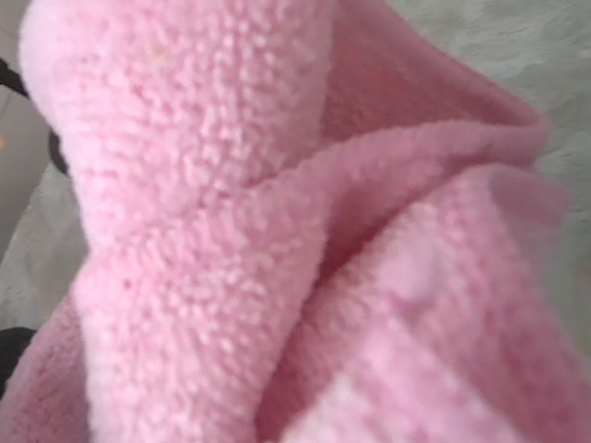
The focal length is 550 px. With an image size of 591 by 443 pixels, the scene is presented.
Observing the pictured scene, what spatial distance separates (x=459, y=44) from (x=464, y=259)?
339 millimetres

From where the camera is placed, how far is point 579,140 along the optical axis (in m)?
0.326

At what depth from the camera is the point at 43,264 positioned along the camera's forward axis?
0.540 meters

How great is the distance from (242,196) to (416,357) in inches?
0.95

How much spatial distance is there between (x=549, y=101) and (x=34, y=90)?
325 millimetres

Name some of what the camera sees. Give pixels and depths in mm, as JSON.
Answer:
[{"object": "cloth", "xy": [271, 285], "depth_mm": 63}]

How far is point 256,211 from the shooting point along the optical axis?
62 mm

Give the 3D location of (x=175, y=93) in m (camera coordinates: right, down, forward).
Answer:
(-0.014, -0.013, 0.060)

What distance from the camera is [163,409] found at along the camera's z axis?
0.202ft

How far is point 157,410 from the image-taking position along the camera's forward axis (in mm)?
62

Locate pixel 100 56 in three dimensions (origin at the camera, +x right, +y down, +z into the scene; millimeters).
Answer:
(-23, -18, 60)

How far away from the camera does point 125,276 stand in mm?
62

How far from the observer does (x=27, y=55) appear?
64 millimetres

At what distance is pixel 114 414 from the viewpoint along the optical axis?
0.207 feet

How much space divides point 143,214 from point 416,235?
0.105 ft
